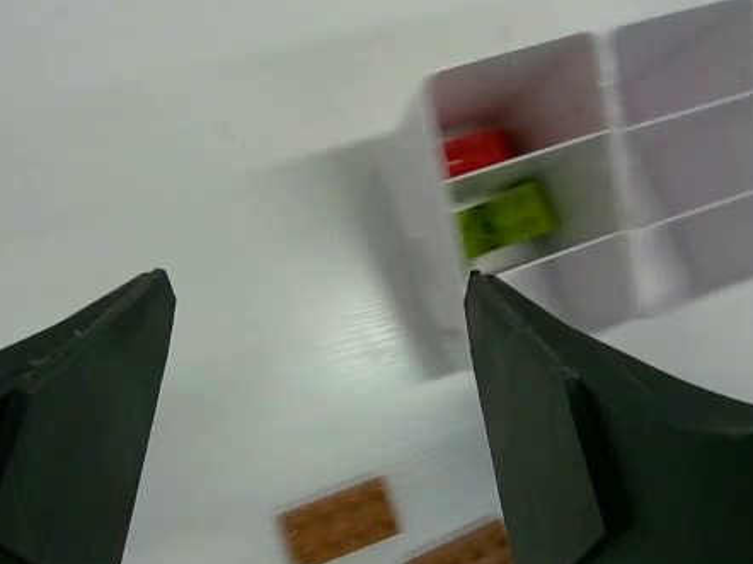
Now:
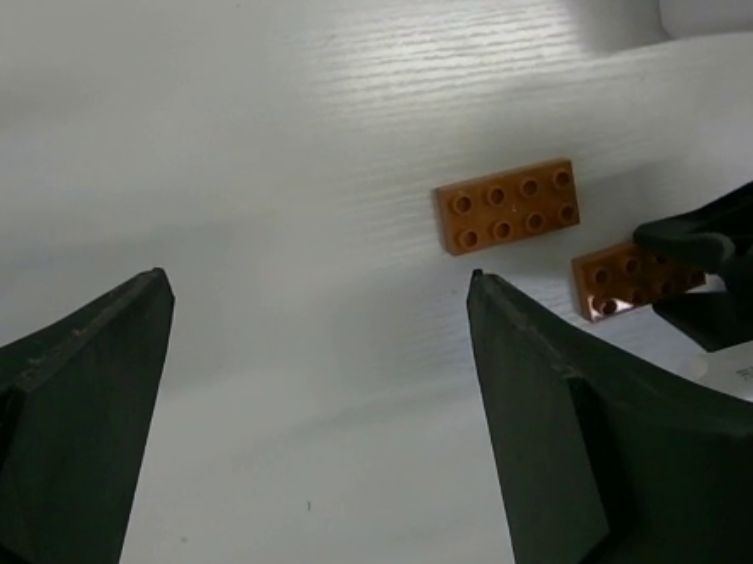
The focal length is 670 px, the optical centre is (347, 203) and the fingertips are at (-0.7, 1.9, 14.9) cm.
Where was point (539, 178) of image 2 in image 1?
[361, 497]
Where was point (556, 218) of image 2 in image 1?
[378, 531]
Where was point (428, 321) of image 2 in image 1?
out of view
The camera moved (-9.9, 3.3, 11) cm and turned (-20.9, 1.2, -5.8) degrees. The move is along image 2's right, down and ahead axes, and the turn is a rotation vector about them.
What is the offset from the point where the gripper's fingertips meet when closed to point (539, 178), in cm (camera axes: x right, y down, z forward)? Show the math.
Same point in image 1: (361, 497)
Lens distortion: small
Without the rotation = (361, 497) rotated by (20.9, -1.2, 5.8) degrees = (331, 235)
Parallax in x = 331 - 539 = -208 px
Pixels from centre = 331 - 347 = -16 px
Depth = (focal length * move right - pixels from centre * move ahead) / parallax = (670 * (-9.9) - (-16) * 11) / (-208) = (-6633 - (-176)) / (-208) = -6457 / (-208) = 31.0 cm
Right of the camera = (x - centre x) * depth / focal length = (539 - 347) * 31.0 / 670 = 8.9 cm
Down from the camera = (y - centre y) * depth / focal length = (178 - 203) * 31.0 / 670 = -1.2 cm
From the fingertips = (right, down, depth) - fingertips = (8.9, -1.2, 31.0) - (-0.7, 1.9, 14.9) = (9.6, -3.1, 16.1) cm
Between the fingers? no
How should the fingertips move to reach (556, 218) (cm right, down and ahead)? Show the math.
Same point in image 1: (378, 531)
Lens distortion: small
Without the rotation = (378, 531) rotated by (20.9, -1.2, 5.8) degrees = (343, 265)
Parallax in x = 343 - 556 = -213 px
Pixels from centre = 343 - 347 = -4 px
Depth = (focal length * move right - pixels from centre * move ahead) / parallax = (670 * (-9.9) - (-4) * 11) / (-213) = (-6633 - (-44)) / (-213) = -6589 / (-213) = 30.9 cm
Right of the camera = (x - centre x) * depth / focal length = (556 - 347) * 30.9 / 670 = 9.6 cm
Down from the camera = (y - centre y) * depth / focal length = (218 - 203) * 30.9 / 670 = 0.7 cm
From the fingertips = (right, down, depth) - fingertips = (9.6, 0.7, 30.9) - (-0.7, 1.9, 14.9) = (10.3, -1.2, 16.0) cm
Between the fingers? no
